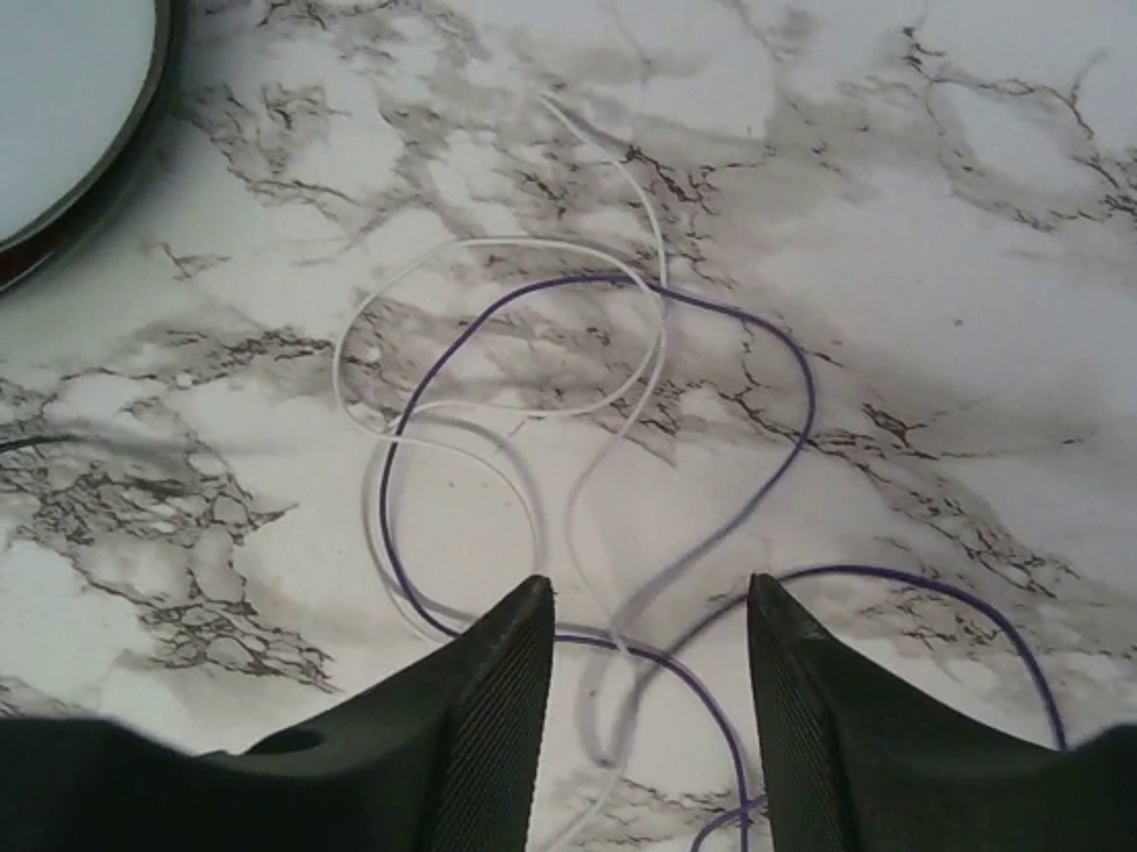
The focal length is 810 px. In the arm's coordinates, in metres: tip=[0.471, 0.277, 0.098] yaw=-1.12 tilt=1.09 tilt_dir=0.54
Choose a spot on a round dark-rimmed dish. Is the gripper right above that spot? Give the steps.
Round dark-rimmed dish: pixel (75, 211)
Spot straight below the gripper: (698, 622)
Offset right in the image ≈ -0.190 m
Offset up in the image ≈ 0.128 m
Image right, in the arm's axes = (cos(yaw), sin(yaw)) = (cos(-1.12), sin(-1.12)) = (0.436, -0.900)
Image up, in the arm's axes = (-sin(yaw), cos(yaw)) = (0.900, 0.436)
Move = offset right * image right + offset up * image up = -0.190 * (0.436, -0.900) + 0.128 * (0.900, 0.436) = (0.032, 0.227) m
Target = tip + move = (0.471, 0.277) + (0.032, 0.227) = (0.503, 0.504) m
Length of the move = sqrt(0.032^2 + 0.227^2) = 0.229 m
Lined up (within 0.02 m)? 0.229 >= 0.02, so no
